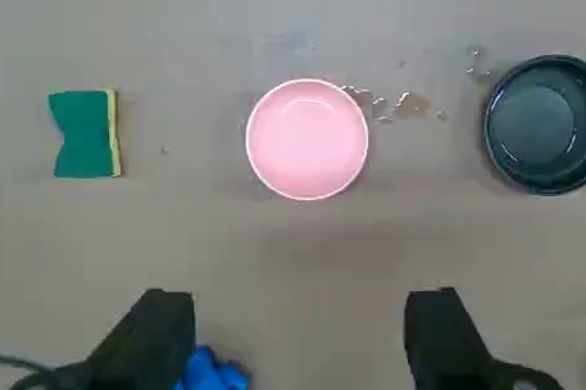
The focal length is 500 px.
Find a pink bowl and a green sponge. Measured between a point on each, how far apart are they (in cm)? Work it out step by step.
Pink bowl: at (307, 131), depth ≈ 58.6 cm
Green sponge: at (83, 114), depth ≈ 58.6 cm
Gap across the image ≈ 26.6 cm
Depth gap = 58.6 - 58.6 = 0.0 cm
Total distance = √(gap across the image² + depth gap²) = √(26.6² + 0.0²) = 26.6 cm
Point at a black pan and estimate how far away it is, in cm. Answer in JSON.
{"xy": [554, 121], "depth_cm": 60.2}
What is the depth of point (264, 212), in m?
0.611
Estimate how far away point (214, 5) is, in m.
0.581
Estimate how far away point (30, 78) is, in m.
0.588
